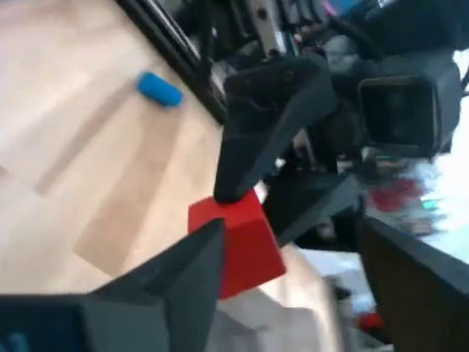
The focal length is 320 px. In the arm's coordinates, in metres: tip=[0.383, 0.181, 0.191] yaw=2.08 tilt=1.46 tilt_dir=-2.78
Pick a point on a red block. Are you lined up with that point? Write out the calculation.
Red block: pixel (238, 243)
Going straight down, the gripper lands at: (263, 248)
Gap right in the image ≈ -0.009 m
Gap up in the image ≈ -0.001 m
Image right, in the arm's axes = (cos(yaw), sin(yaw)) = (cos(2.08), sin(2.08)) = (-0.487, 0.873)
Image up, in the arm's axes = (-sin(yaw), cos(yaw)) = (-0.873, -0.487)
Move = gap right × image right + gap up × image up = -0.009 × (-0.487, 0.873) + (-0.001) × (-0.873, -0.487) = (0.005, -0.007) m
Target = tip + move = (0.383, 0.181) + (0.005, -0.007) = (0.388, 0.174) m
Length of the move = √(0.005² + (-0.007)²) = 0.009 m
Lined up (within 0.02 m)? 0.009 < 0.02, so yes
